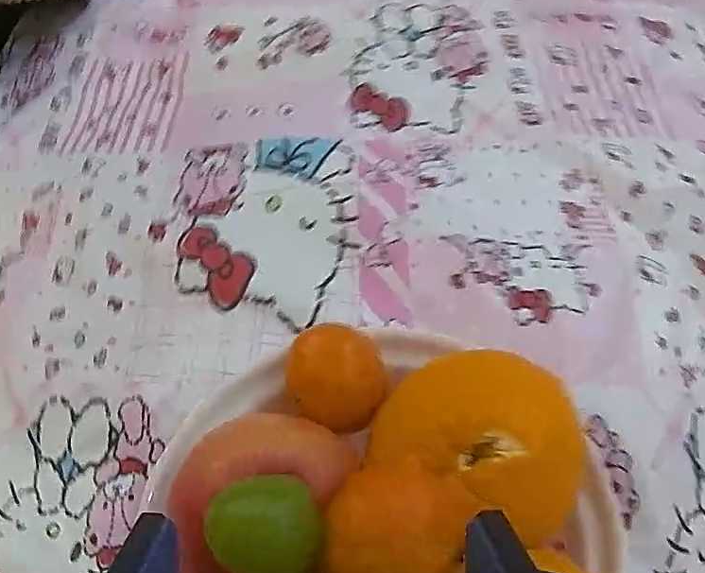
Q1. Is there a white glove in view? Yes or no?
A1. No.

Q2. please estimate depth for the point at 645,235
A2. Approx. 294 millimeters.

Q3. How far is the apple located at 265,452 to the point at 455,56? If it isn't there, say "unknown".
A3. Approx. 316 millimeters.

Q4. how far away is the point at 661,5 from the point at 634,74
A4. Approx. 115 millimeters.

